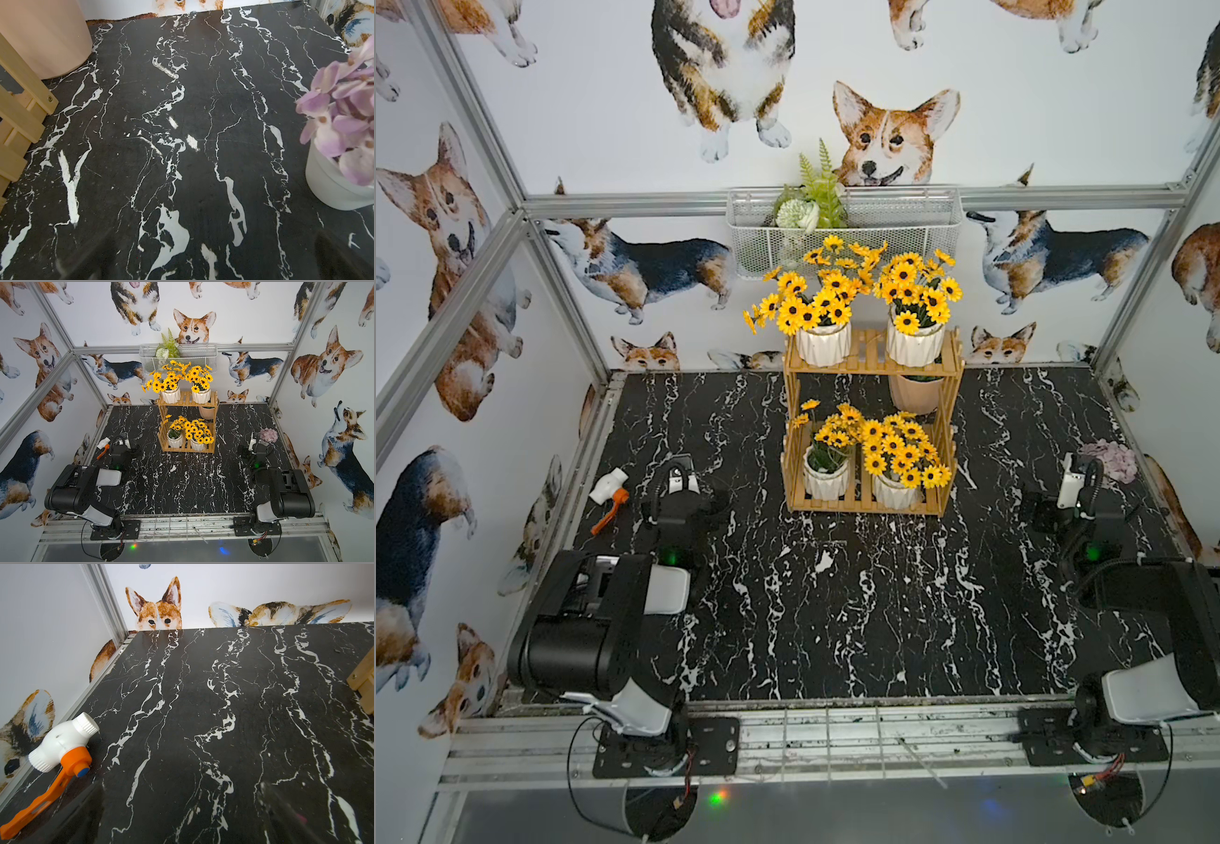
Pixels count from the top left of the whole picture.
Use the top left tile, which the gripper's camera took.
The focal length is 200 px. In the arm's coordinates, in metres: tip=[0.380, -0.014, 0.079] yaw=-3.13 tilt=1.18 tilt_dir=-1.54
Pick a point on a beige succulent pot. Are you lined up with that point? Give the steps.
Beige succulent pot: pixel (26, 10)
Spot straight below the gripper: (221, 265)
Offset right in the picture ≈ -0.205 m
Offset up in the picture ≈ 0.203 m
Picture right, in the arm's axes = (cos(yaw), sin(yaw)) = (cos(-3.13), sin(-3.13)) = (-1.000, -0.012)
Picture up, in the arm's axes = (-sin(yaw), cos(yaw)) = (0.012, -1.000)
Move = offset right · picture right + offset up · picture up = -0.205 · (-1.000, -0.012) + 0.203 · (0.012, -1.000) = (0.207, -0.201) m
Target = tip + move = (0.380, -0.014) + (0.207, -0.201) = (0.587, -0.215) m
Distance to move = √(0.207² + (-0.201)²) = 0.289 m
Lined up (within 0.02 m)? 0.289 ≥ 0.02, so no
